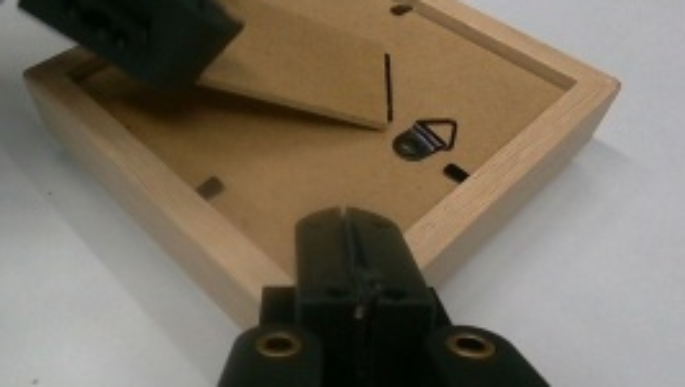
Find the distance between the stand and the camera.
Answer: 150 mm
How far off is the point at (x=439, y=155) from whoever took this picture?
Answer: 146 mm
